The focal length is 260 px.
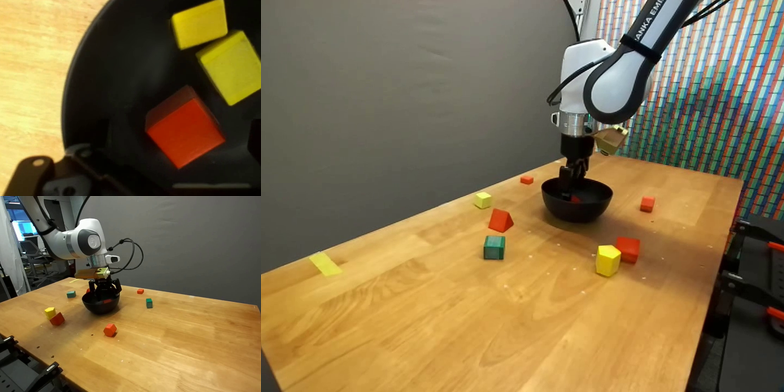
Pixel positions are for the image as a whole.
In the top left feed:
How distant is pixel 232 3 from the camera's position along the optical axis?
0.473ft

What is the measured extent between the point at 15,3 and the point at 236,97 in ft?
0.502

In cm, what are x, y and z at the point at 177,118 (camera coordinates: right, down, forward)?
(2.6, 1.2, 14.6)

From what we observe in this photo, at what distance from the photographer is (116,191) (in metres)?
0.086

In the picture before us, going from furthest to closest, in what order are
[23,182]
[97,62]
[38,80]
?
1. [38,80]
2. [97,62]
3. [23,182]

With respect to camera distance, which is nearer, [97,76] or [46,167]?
[46,167]

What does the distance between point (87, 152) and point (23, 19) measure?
0.112 metres

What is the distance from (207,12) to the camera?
5.36 inches

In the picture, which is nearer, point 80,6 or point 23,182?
point 23,182

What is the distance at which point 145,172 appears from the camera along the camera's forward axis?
0.565ft

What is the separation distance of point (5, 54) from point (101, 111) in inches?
3.45

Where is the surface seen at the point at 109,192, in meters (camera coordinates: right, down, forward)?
(-0.007, 0.033, 0.090)

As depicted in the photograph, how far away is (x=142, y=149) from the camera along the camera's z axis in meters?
0.172

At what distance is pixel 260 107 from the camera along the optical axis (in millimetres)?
176

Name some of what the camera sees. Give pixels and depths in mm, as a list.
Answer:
- red block [185,133]: 148 mm
- yellow block [235,70]: 146 mm

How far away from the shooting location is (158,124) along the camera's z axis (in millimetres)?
147

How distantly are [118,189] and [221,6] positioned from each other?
10.5 cm

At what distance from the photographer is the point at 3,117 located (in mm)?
203
